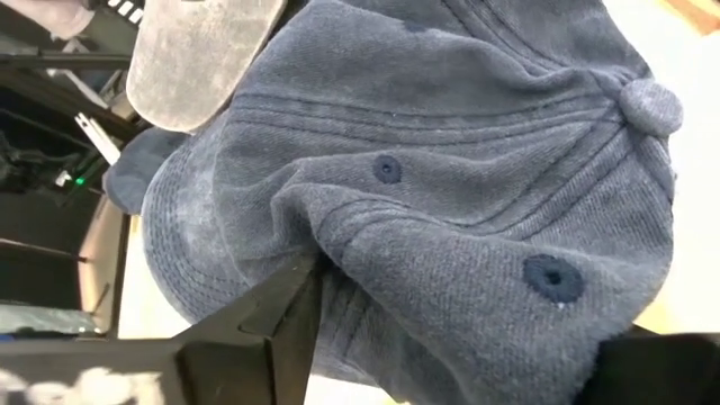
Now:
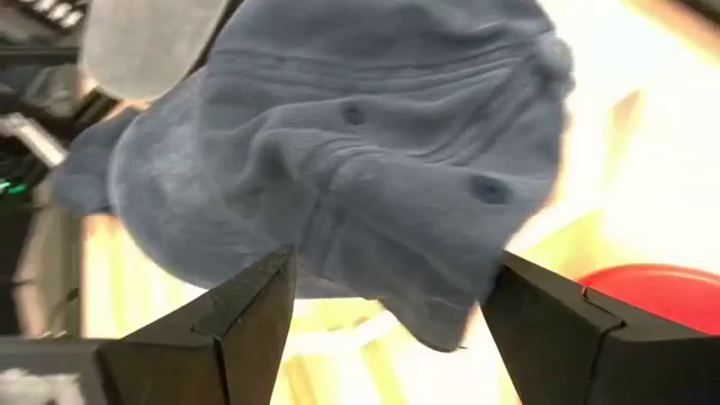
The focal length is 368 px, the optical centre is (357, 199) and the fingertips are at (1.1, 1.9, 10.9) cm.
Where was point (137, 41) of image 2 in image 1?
[175, 70]
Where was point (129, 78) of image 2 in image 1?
[164, 107]
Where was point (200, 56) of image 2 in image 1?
[230, 95]
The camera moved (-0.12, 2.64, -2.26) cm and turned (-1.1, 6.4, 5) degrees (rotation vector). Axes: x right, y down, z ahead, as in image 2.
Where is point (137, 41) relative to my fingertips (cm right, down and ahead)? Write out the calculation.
Same point in image 1: (175, 70)
Lens distortion: small
Corrected for the turn = (175, 70) rotated by (1.1, -6.4, -5) degrees = (107, 72)
Shift in y = 72 - 41 = 31 px
Pixels from centre = 72 - 199 = -127 px
Depth = (focal length * move down - pixels from centre * move ahead) / shift = (368 * 2.64 - (-127) * (-2.26)) / 31 = (971.52 - 287.02) / 31 = 684.5 / 31 = 22.1 cm
Right of the camera: about -13.4 cm
Down from the camera: about -9.7 cm
From the fingertips = (right, down, depth) - fingertips = (-13.4, -9.7, 22.1) - (1.1, 1.9, 10.9) = (-14.5, -11.6, 11.2) cm
Between the fingers? no
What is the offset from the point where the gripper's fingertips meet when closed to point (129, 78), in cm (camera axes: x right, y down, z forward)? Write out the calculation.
Same point in image 1: (164, 107)
Lens distortion: small
Corrected for the turn = (164, 107) rotated by (1.1, -6.4, -5) degrees = (99, 113)
Shift in y = 113 - 78 = 35 px
Pixels from centre = 113 - 199 = -86 px
Depth = (focal length * move down - pixels from centre * move ahead) / shift = (368 * 2.64 - (-86) * (-2.26)) / 35 = (971.52 - 194.36) / 35 = 777.16 / 35 = 22.2 cm
Right of the camera: about -13.9 cm
Down from the camera: about -7.4 cm
From the fingertips = (right, down, depth) - fingertips = (-13.9, -7.4, 22.2) - (1.1, 1.9, 10.9) = (-15.0, -9.3, 11.3) cm
Between the fingers? no
